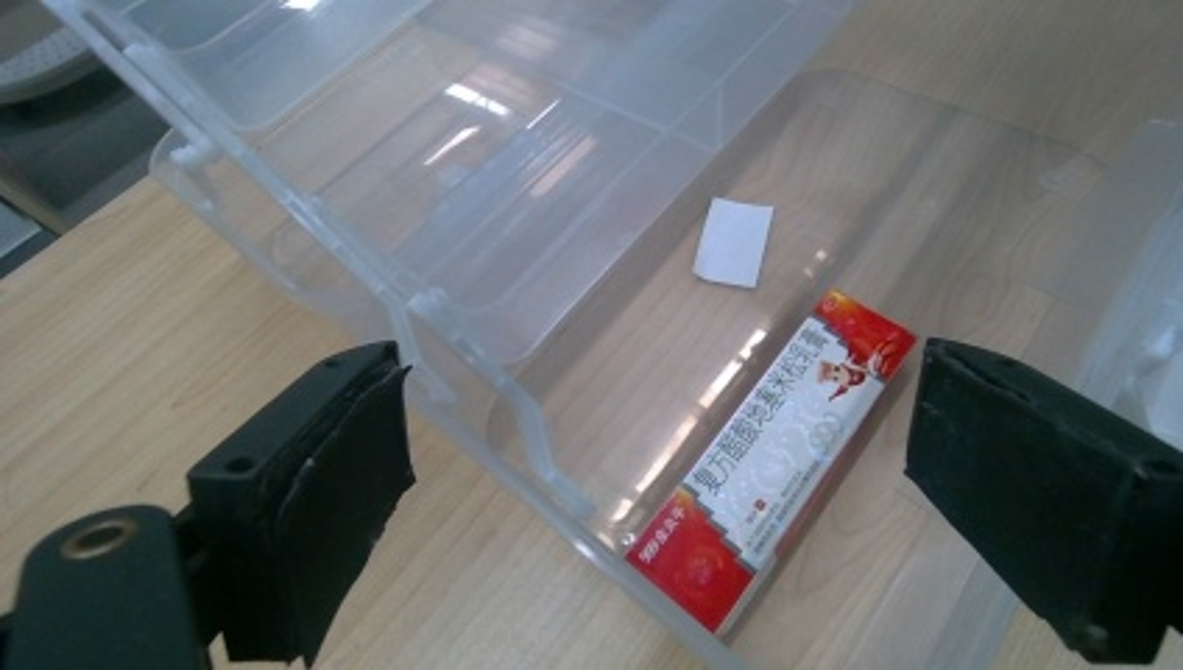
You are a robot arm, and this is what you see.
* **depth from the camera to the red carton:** 9 inches
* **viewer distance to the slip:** 12 inches
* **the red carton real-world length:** 5 inches
